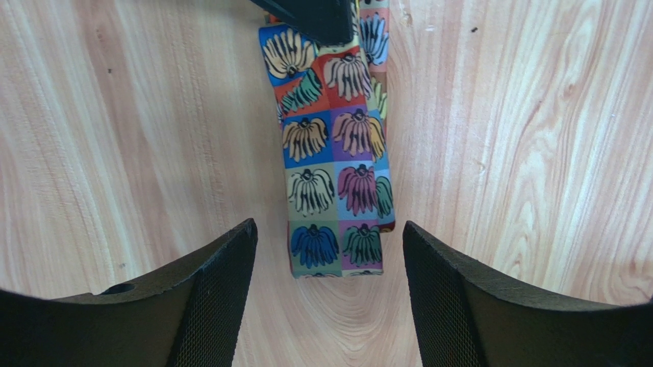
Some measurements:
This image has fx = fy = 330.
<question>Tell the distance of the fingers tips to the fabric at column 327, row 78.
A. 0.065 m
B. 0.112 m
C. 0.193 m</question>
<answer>A</answer>
